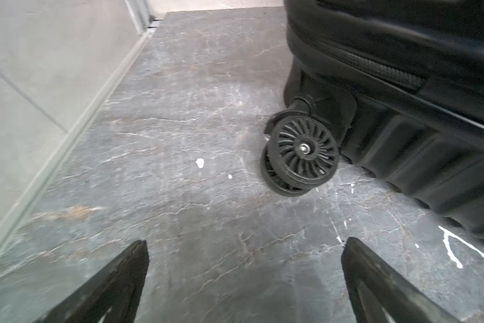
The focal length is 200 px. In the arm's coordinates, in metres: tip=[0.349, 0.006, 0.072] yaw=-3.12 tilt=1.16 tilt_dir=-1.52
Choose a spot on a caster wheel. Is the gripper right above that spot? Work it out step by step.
Caster wheel: pixel (302, 152)
Where the gripper would land: (251, 276)
Offset right in the picture ≈ 0.040 m
Offset up in the picture ≈ 0.062 m
Picture right, in the arm's axes = (cos(yaw), sin(yaw)) = (cos(-3.12), sin(-3.12)) = (-1.000, -0.022)
Picture up, in the arm's axes = (-sin(yaw), cos(yaw)) = (0.022, -1.000)
Move = offset right * picture right + offset up * picture up = 0.040 * (-1.000, -0.022) + 0.062 * (0.022, -1.000) = (-0.039, -0.063) m
Goal = tip + move = (0.349, 0.006) + (-0.039, -0.063) = (0.310, -0.057) m
Length of the move = sqrt((-0.039)^2 + (-0.063)^2) = 0.074 m
Lined up (within 0.02 m)? 0.074 >= 0.02, so no
